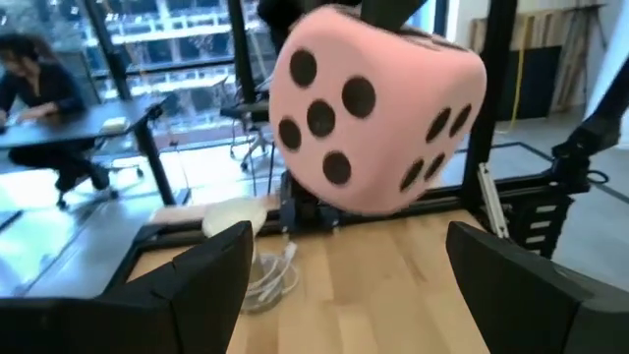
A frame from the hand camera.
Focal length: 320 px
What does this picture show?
A big pink die with black dots is held up above a wooden tabletop, with black gripper fingers in the foreground and a person sitting at a table in the background.
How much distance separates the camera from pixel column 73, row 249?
Its depth is about 2.09 m.
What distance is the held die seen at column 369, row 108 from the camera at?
Roughly 0.15 m from the viewpoint.
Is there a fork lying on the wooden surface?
No, there is no fork on it.
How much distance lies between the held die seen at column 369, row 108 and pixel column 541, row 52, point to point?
Somewhere around 3.94 m.
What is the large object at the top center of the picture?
A pink die with black dots
